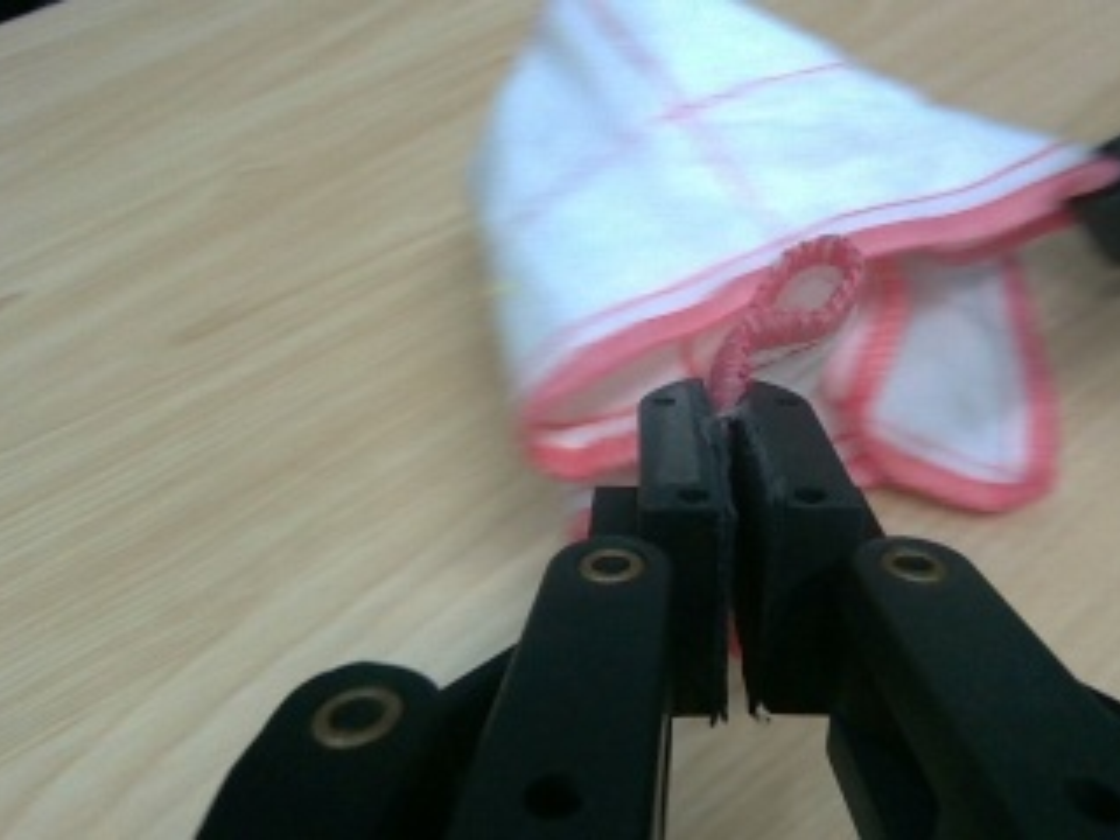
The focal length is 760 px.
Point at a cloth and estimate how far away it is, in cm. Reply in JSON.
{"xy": [757, 218], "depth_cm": 14.2}
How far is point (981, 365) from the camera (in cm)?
17.1
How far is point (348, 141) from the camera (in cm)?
25.9
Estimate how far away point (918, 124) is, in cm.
16.5
